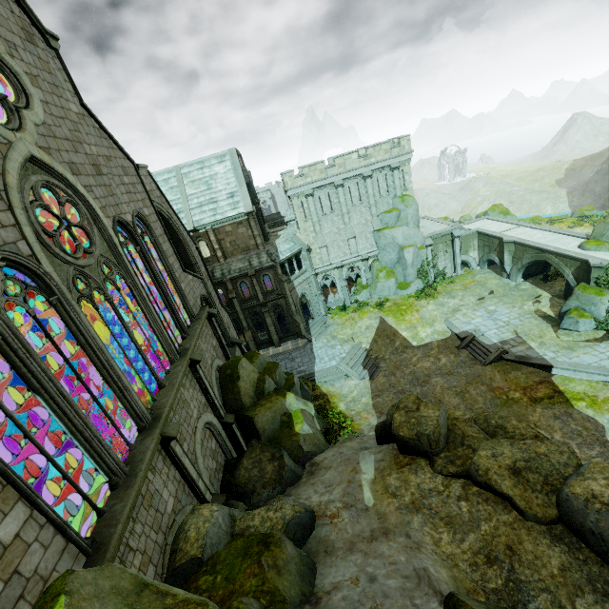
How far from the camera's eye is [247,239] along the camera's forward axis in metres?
31.1

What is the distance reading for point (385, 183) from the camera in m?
33.3

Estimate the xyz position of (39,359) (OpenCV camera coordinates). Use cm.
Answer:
(-652, 135, 749)

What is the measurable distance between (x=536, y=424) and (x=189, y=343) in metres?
22.4

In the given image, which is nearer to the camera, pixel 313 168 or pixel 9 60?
pixel 9 60

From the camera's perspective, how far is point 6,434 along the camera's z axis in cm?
1866

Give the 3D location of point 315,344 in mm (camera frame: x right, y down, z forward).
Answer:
(1186, 4383, 33000)

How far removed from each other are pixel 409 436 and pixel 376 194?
27.3 meters

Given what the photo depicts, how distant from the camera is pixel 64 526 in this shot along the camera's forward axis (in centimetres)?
682

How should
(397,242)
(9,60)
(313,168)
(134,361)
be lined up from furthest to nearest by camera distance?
(397,242) → (313,168) → (134,361) → (9,60)

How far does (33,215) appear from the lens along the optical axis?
8.95 meters

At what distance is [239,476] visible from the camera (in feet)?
47.3

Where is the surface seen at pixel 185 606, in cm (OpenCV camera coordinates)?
(-225, 568, 573)

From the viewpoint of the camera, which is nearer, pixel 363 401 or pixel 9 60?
pixel 9 60

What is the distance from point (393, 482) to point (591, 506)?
602cm

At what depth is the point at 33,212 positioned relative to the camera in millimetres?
8953

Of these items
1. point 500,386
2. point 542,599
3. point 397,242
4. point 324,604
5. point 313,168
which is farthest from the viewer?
point 397,242

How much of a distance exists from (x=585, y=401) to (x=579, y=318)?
280 inches

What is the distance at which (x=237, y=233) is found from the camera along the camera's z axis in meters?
30.7

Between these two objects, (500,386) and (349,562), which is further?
(500,386)

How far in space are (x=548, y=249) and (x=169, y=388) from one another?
32.3 metres

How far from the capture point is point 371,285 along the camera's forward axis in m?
36.6

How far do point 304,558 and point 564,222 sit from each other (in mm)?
54377
